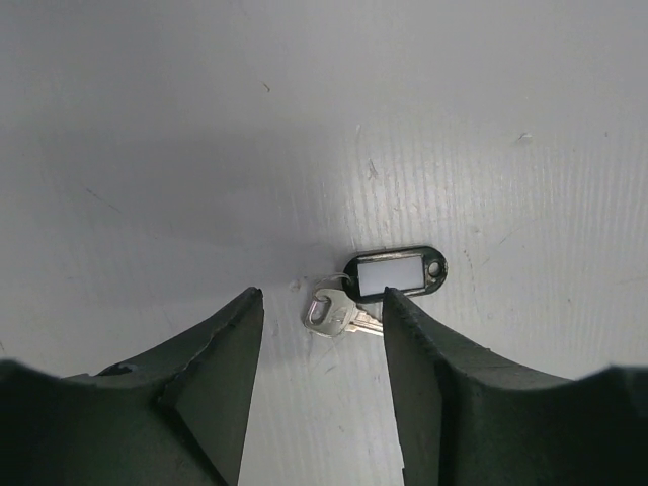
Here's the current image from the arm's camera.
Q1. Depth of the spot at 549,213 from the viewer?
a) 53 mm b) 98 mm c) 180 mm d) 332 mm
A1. c) 180 mm

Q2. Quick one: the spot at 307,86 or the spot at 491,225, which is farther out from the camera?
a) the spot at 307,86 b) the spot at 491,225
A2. b) the spot at 491,225

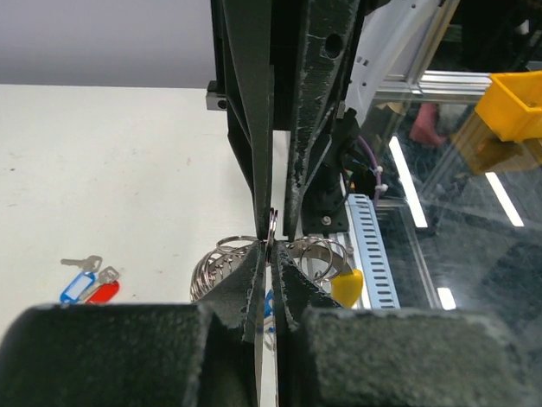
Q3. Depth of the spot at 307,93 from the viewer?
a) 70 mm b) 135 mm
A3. b) 135 mm

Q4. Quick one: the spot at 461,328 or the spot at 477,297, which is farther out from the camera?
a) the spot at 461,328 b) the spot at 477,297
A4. b) the spot at 477,297

